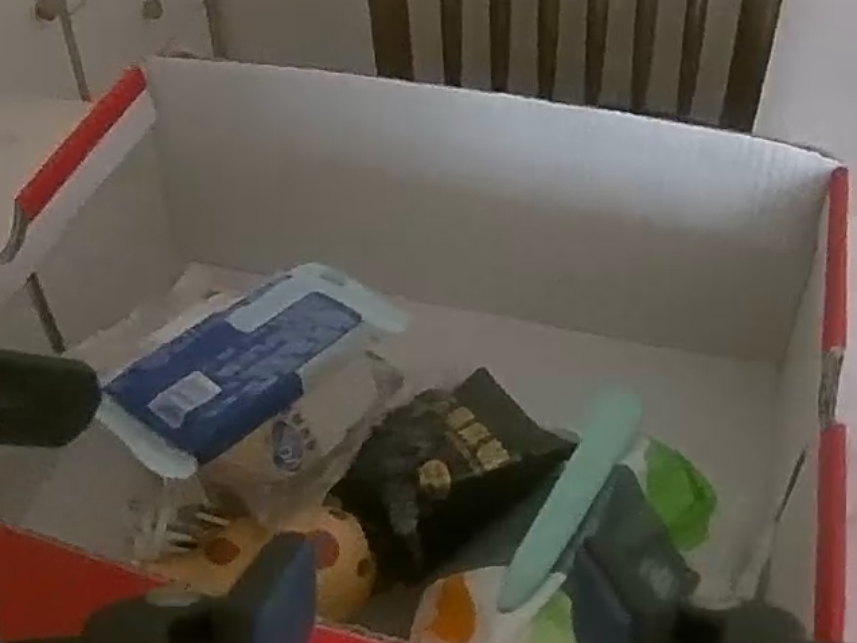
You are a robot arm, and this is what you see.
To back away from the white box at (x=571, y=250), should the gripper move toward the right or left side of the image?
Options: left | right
left
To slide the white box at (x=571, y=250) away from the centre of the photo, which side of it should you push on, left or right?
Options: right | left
left
